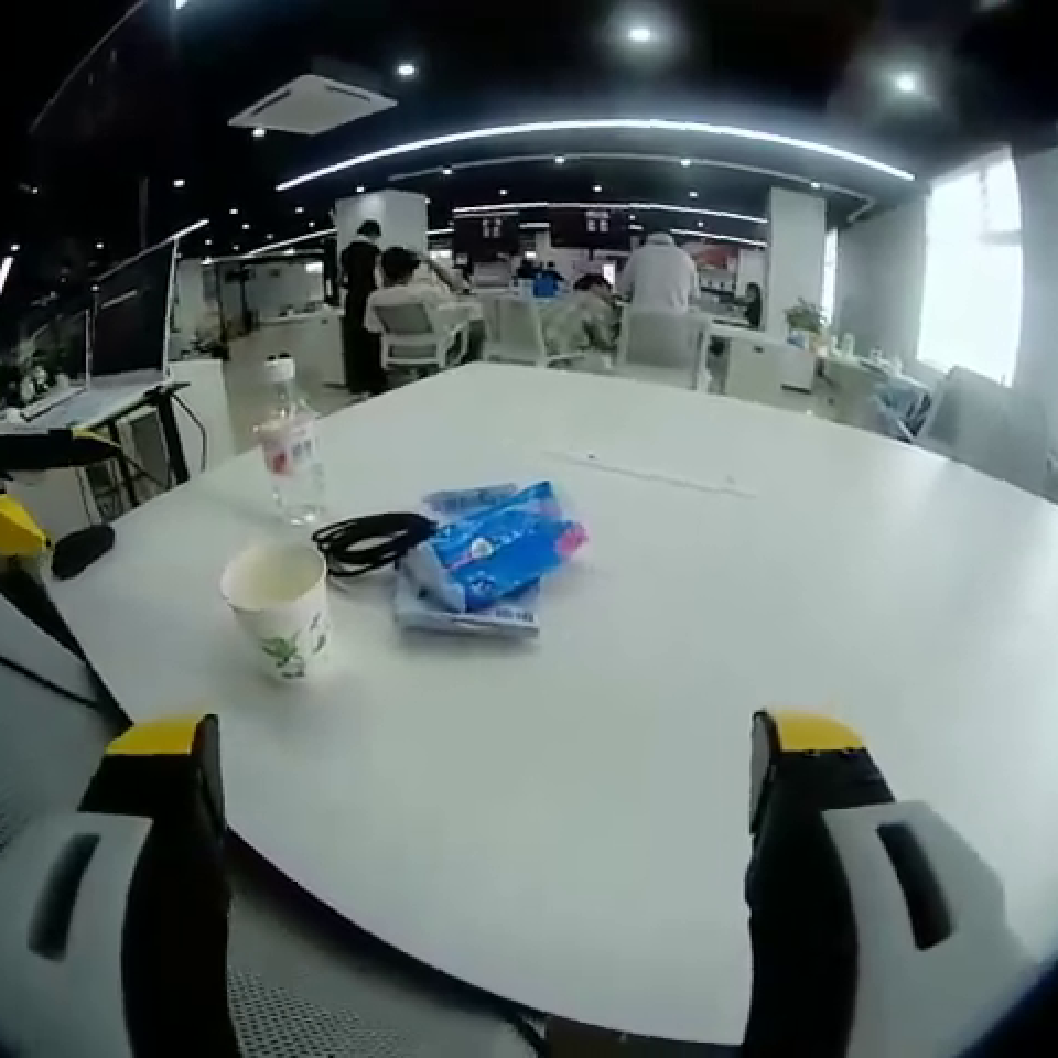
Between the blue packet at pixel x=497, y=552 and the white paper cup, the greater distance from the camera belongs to the blue packet.
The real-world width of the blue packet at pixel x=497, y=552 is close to 7.3 centimetres.
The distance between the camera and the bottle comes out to 43.1 centimetres.
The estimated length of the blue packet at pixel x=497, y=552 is 13.2 centimetres.
